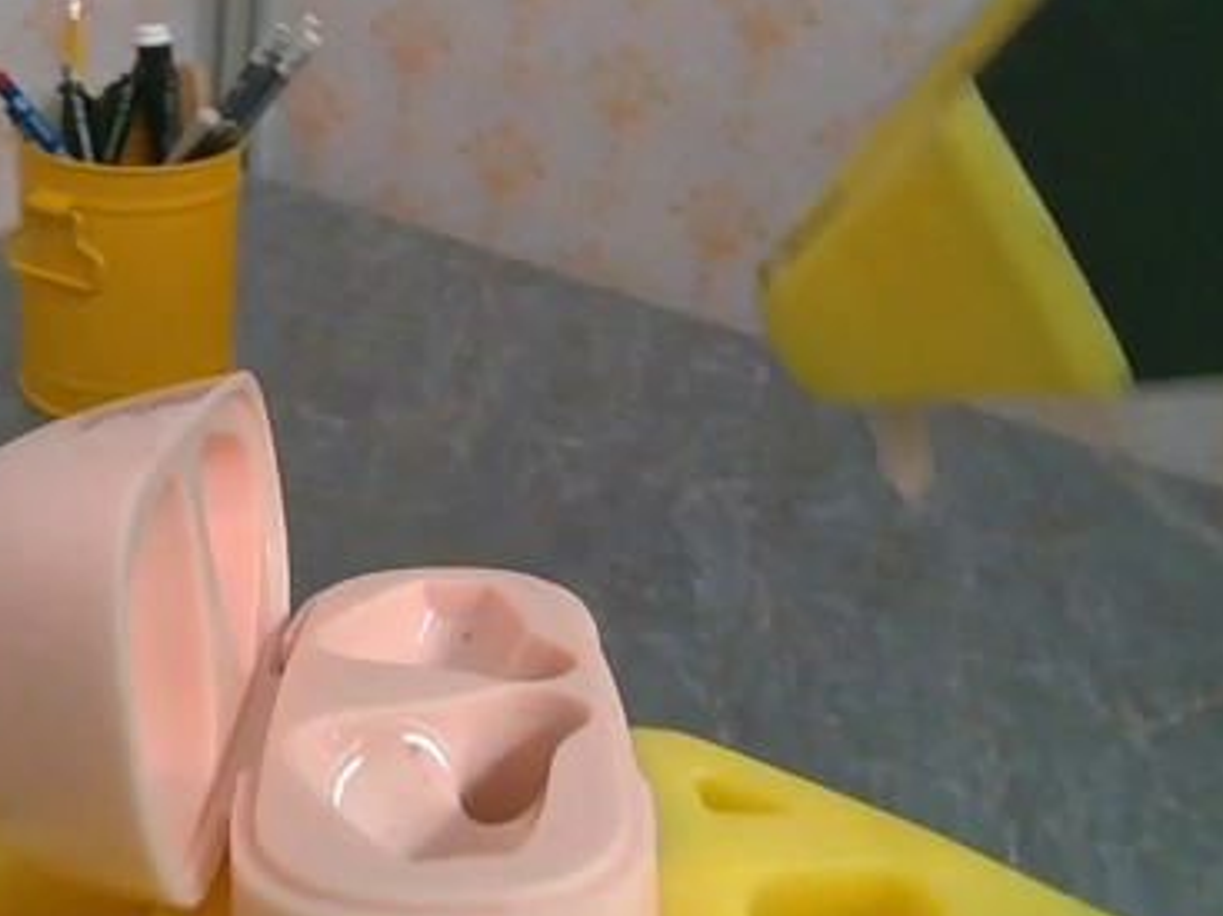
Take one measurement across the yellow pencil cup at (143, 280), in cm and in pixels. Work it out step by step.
True size ~ 8.6 cm
Edge pixels: (17, 279), (234, 282)
Apparent size = sqrt((234 - 17)**2 + (282 - 279)**2) = 217 px
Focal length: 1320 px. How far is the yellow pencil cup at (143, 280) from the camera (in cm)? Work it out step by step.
Distance from the camera = focal length * true size / apparent size = 1320 * 8.6 / 217 = 52.3 cm
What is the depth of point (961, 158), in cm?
13.4
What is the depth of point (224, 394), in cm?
8.4
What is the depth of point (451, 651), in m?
0.086
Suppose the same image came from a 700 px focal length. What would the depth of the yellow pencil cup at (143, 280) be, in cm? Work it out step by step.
Distance from the camera = focal length * true size / apparent size = 700 * 8.6 / 217 = 27.7 cm
